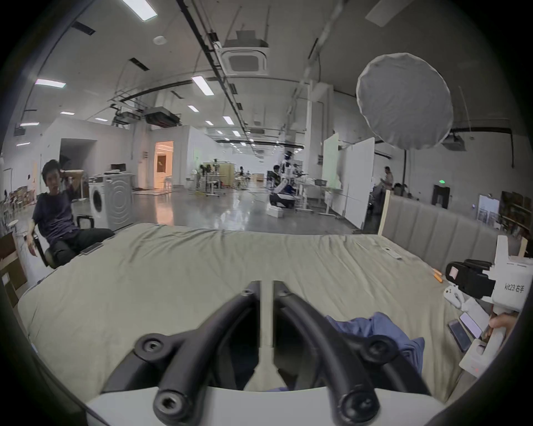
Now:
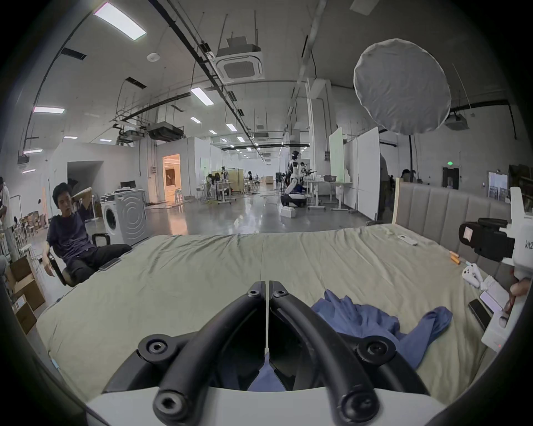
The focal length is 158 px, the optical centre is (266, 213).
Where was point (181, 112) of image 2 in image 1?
[180, 99]
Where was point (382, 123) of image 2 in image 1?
[380, 134]
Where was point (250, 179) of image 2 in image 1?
[241, 174]
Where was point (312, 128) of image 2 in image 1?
[308, 130]
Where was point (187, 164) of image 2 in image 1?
[180, 152]
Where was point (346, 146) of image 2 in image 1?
[340, 153]
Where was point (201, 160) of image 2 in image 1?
[194, 150]
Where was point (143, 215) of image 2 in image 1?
[129, 200]
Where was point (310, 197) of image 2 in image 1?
[298, 199]
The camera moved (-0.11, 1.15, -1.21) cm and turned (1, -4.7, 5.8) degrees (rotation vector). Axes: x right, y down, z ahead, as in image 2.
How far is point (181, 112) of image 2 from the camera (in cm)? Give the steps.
In image 1: (180, 99)
Lens distortion: too large to triangulate
Depth: about 559.1 cm
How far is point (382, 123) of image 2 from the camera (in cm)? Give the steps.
In image 1: (380, 134)
Lens distortion: too large to triangulate
Depth: about 95.2 cm
